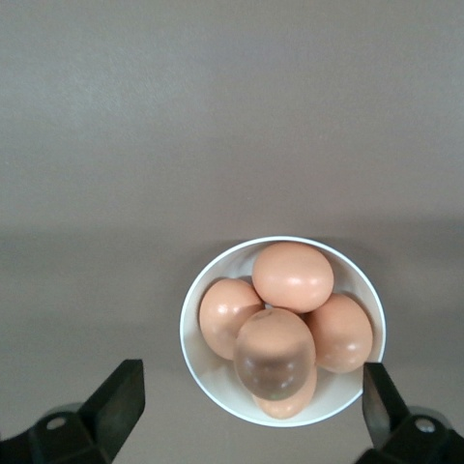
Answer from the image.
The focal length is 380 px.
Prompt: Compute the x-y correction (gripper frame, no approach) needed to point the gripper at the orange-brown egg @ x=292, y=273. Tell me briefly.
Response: You'd move 1.7 cm right and 3.4 cm up.

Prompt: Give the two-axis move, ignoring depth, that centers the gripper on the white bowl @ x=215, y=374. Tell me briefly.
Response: 2.9 cm left and 3.4 cm down, roughly.

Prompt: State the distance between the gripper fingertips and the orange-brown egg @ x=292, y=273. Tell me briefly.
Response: About 5.6 cm straight-line.

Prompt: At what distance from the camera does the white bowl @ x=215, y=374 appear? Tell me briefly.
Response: Its depth is about 22.9 cm.

